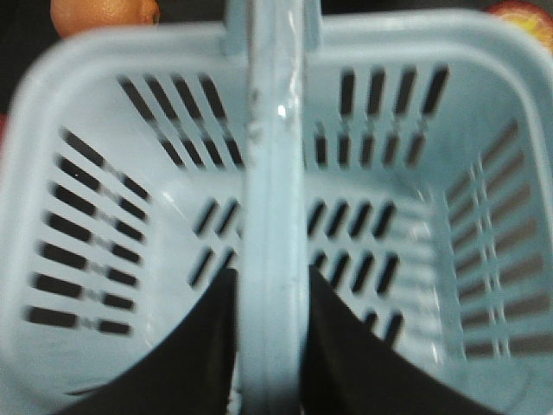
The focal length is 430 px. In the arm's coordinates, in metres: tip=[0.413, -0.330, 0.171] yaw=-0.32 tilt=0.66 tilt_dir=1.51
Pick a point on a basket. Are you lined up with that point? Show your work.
Basket: pixel (127, 162)
Going straight down, the gripper lands at: (266, 298)
Offset right in the image ≈ -0.118 m
Offset up in the image ≈ 0.089 m
Image right, in the arm's axes = (cos(yaw), sin(yaw)) = (cos(-0.32), sin(-0.32)) = (0.949, -0.315)
Image up, in the arm's axes = (-sin(yaw), cos(yaw)) = (0.315, 0.949)
Move = offset right × image right + offset up × image up = -0.118 × (0.949, -0.315) + 0.089 × (0.315, 0.949) = (-0.084, 0.122) m
New position = tip + move = (0.413, -0.330) + (-0.084, 0.122) = (0.329, -0.208) m
Distance to move = √((-0.084)² + 0.122²) = 0.148 m
Lined up (within 0.02 m)? 0.148 ≥ 0.02, so no
